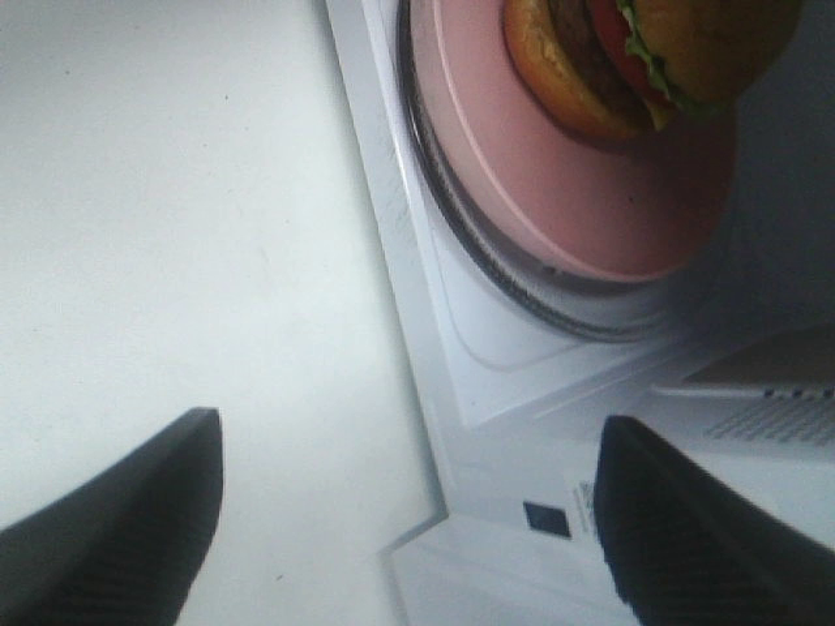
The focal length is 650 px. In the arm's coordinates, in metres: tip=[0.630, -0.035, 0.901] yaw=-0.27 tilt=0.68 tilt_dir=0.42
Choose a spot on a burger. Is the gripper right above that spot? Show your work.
Burger: pixel (613, 68)
Going straight down, the gripper lands at: (191, 383)
Gap right in the picture: about 0.142 m
Gap up in the picture: about 0.128 m
Picture right, in the arm's axes = (cos(yaw), sin(yaw)) = (cos(-0.27), sin(-0.27)) = (0.964, -0.267)
Picture up, in the arm's axes = (-sin(yaw), cos(yaw)) = (0.267, 0.964)
Move = gap right * picture right + gap up * picture up = 0.142 * (0.964, -0.267) + 0.128 * (0.267, 0.964) = (0.171, 0.085) m
Target = tip + move = (0.630, -0.035) + (0.171, 0.085) = (0.801, 0.050) m
Distance to move = sqrt(0.171^2 + 0.085^2) = 0.191 m
Lined up (within 0.02 m)? 0.191 >= 0.02, so no
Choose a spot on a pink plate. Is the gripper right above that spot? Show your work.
Pink plate: pixel (609, 211)
Going straight down, the gripper lands at: (191, 383)
Gap right in the picture: about 0.176 m
Gap up in the picture: about 0.077 m
Picture right, in the arm's axes = (cos(yaw), sin(yaw)) = (cos(-0.27), sin(-0.27)) = (0.964, -0.267)
Picture up, in the arm's axes = (-sin(yaw), cos(yaw)) = (0.267, 0.964)
Move = gap right * picture right + gap up * picture up = 0.176 * (0.964, -0.267) + 0.077 * (0.267, 0.964) = (0.190, 0.027) m
Target = tip + move = (0.630, -0.035) + (0.190, 0.027) = (0.820, -0.008) m
Distance to move = sqrt(0.190^2 + 0.027^2) = 0.192 m
Lined up (within 0.02 m)? 0.192 >= 0.02, so no
